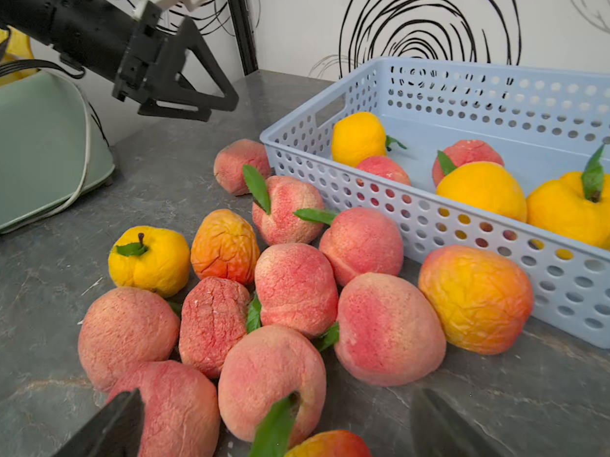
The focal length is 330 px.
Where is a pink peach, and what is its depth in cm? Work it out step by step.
Position in the image: (274, 364)
Edge pixels: (219, 378), (325, 390)
Size in pixels = √((325 - 219)² + (390 - 378)²) = 107 px
Real size ≈ 6.5 cm
Distance from the camera = focal length · real size / size in pixels = 330 · 6.5 / 107 = 20.0 cm
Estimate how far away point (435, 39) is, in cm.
53.9
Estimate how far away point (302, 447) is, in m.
0.167
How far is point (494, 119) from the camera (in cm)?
41.0
